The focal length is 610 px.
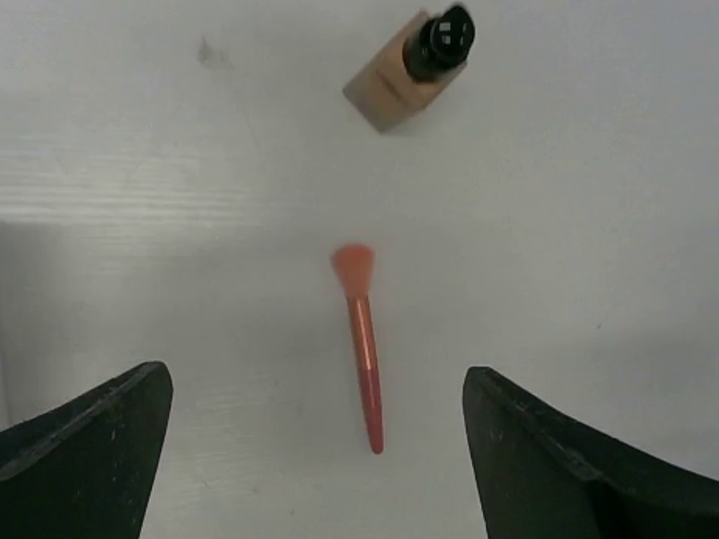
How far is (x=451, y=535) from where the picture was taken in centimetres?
36.3

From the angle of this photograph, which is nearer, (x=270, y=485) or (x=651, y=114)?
(x=270, y=485)

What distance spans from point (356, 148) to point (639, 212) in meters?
0.191

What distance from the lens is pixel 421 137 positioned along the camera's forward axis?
0.355m

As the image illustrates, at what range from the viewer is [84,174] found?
1.001ft

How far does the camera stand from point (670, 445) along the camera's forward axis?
406 mm

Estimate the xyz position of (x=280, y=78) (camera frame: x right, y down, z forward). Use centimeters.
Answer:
(-4.3, -10.3, 33.2)

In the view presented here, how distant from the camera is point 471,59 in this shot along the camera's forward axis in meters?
0.363

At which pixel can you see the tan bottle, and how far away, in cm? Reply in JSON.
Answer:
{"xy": [392, 79], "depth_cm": 28.3}

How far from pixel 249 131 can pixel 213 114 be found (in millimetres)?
20

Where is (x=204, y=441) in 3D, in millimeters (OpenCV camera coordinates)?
(-84, 94, 322)

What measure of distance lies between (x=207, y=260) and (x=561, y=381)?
0.229 metres

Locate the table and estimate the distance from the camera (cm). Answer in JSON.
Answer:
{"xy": [625, 314], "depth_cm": 39.5}

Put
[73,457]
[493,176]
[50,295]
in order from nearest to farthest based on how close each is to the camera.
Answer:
[73,457], [50,295], [493,176]

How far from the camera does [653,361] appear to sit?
15.80 inches

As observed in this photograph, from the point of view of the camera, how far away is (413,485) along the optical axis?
0.356 metres

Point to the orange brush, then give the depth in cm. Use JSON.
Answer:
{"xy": [361, 345], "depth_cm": 34.2}

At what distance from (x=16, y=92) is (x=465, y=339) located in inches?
10.80

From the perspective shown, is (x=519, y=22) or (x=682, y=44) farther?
(x=682, y=44)

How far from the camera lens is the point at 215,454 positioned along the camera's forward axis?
0.324 m
